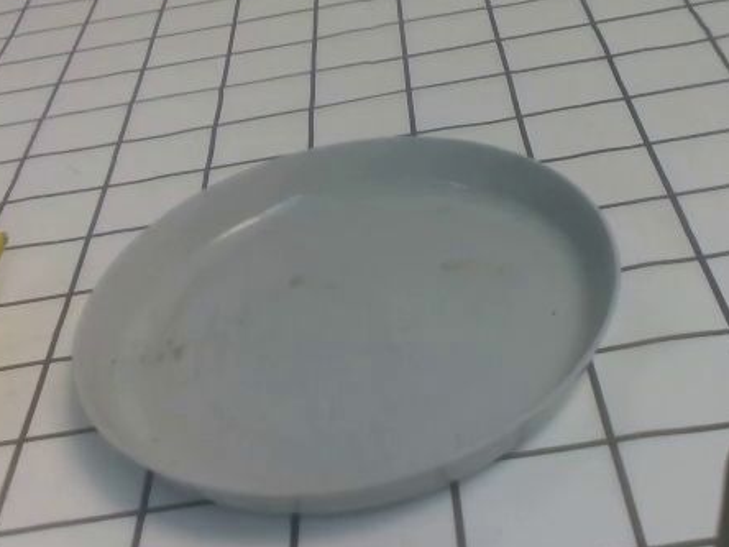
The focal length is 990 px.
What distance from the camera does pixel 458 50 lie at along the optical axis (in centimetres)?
52.1

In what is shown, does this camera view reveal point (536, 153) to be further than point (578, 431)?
Yes

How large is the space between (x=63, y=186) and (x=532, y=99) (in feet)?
0.733

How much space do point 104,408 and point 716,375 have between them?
0.653 ft

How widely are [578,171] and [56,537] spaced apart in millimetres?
244

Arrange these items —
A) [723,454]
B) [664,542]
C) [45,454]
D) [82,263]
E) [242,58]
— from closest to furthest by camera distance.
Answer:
[664,542] → [723,454] → [45,454] → [82,263] → [242,58]

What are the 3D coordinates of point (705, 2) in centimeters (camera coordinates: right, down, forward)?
(17.3, -13.8, 51.1)

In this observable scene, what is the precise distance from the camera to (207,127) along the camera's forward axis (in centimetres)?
50.4

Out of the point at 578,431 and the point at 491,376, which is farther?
the point at 491,376

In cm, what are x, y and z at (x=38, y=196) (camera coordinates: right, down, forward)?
(-15.1, -3.5, 48.0)

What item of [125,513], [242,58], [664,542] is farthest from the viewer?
[242,58]

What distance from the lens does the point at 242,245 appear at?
1.345 feet

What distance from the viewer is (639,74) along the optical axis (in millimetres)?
466

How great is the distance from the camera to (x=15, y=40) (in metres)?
0.638

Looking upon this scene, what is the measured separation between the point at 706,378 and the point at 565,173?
0.132m

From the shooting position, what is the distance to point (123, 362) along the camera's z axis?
1.187 ft

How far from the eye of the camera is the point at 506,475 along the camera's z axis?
0.958 feet

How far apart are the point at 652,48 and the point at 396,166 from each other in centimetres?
15.4

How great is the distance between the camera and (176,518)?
0.999 ft

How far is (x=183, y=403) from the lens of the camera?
1.122 feet

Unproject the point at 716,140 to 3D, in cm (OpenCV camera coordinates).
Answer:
(14.6, -5.5, 41.1)

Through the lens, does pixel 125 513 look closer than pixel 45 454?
Yes

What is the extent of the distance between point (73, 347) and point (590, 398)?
0.177m
